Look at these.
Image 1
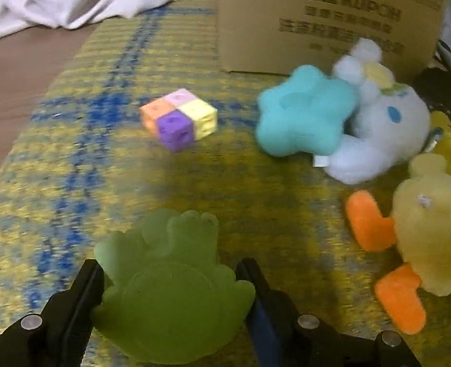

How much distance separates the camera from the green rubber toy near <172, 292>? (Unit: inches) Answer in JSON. {"value_in": 3.6}
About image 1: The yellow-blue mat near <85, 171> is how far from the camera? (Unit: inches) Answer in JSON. {"value_in": 7.4}
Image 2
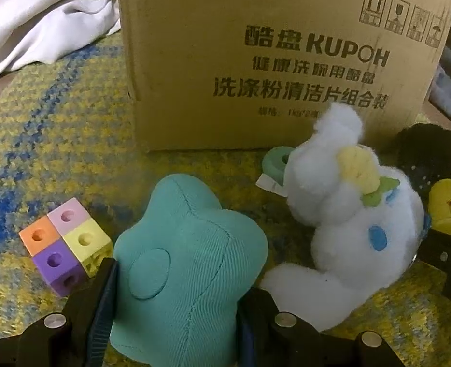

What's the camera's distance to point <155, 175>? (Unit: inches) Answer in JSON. {"value_in": 7.7}
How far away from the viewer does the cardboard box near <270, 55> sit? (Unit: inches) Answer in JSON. {"value_in": 6.4}
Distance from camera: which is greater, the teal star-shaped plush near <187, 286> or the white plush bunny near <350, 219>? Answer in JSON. {"value": "white plush bunny"}
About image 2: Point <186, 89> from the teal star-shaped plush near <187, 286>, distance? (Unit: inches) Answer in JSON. {"value_in": 4.9}
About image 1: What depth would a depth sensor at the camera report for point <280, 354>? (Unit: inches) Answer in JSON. {"value_in": 2.7}
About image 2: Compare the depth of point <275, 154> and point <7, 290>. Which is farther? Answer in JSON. {"value": "point <275, 154>"}
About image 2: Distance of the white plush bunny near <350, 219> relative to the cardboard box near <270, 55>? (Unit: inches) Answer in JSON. {"value_in": 4.0}
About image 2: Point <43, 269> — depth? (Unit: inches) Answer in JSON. {"value_in": 4.7}
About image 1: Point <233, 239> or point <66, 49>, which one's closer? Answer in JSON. {"value": "point <233, 239>"}
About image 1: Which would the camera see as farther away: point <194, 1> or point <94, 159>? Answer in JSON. {"value": "point <194, 1>"}
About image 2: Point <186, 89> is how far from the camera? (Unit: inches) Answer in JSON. {"value_in": 6.8}
